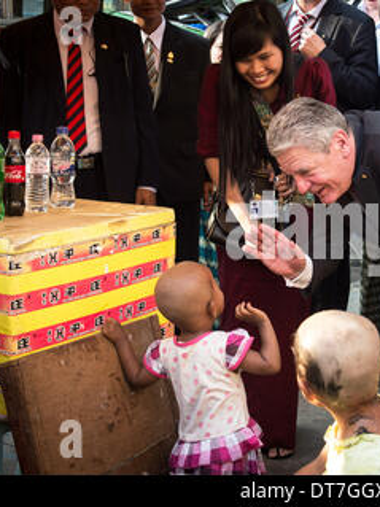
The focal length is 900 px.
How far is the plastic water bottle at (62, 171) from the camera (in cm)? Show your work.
Endpoints: (63, 126), (62, 207)
Real size ≈ 30.7 cm
Size in pixels = √((63 - 62)² + (207 - 126)²) = 81 px
Distance = focal length · real size / size in pixels = 900 · 30.7 / 81 = 341.1 cm
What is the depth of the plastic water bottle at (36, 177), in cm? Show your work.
Endpoints: (37, 133), (37, 212)
Real size ≈ 28.3 cm
Size in pixels = 212 - 133 = 79 px
Distance = focal length · real size / size in pixels = 900 · 28.3 / 79 = 322.4 cm
